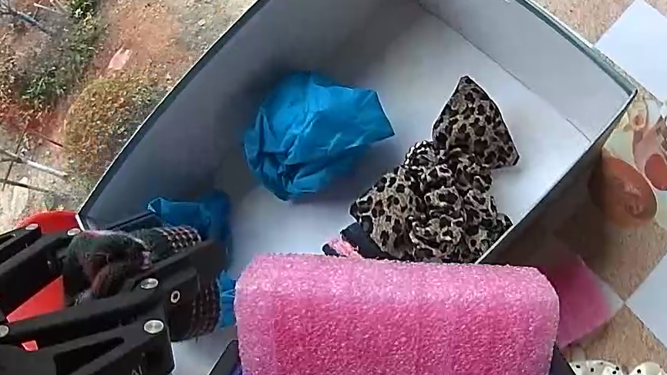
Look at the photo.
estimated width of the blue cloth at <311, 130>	89 millimetres
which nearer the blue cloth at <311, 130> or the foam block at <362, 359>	the foam block
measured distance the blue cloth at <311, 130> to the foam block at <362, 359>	213 millimetres
